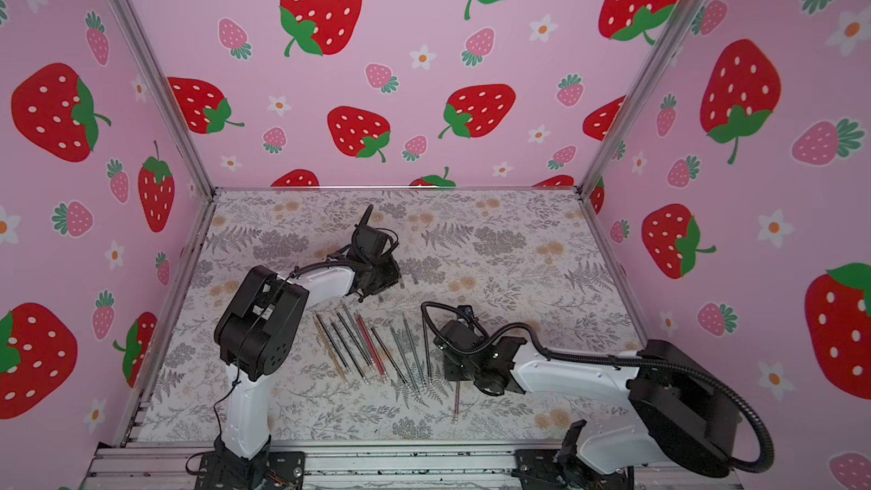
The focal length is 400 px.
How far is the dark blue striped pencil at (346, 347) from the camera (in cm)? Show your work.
Actual size ≈ 16.5 cm
Edge pixels: (329, 317), (363, 377)
Apparent size = √((363 - 329)² + (377 - 317)²) = 69 px
Distance from the camera = focal length × actual size / apparent size = 400 × 16.5 / 69 = 95.7 cm
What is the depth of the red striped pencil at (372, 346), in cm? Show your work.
Actual size ≈ 16.3 cm
Edge pixels: (357, 314), (386, 377)
Apparent size = √((386 - 357)² + (377 - 314)²) = 69 px
Distance from the camera = focal length × actual size / apparent size = 400 × 16.3 / 69 = 94.5 cm
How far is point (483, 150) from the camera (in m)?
1.165
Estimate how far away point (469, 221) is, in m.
1.168
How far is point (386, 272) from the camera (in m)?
0.896
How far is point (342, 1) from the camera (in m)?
0.862
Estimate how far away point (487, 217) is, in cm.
117.1
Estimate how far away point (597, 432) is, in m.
0.613
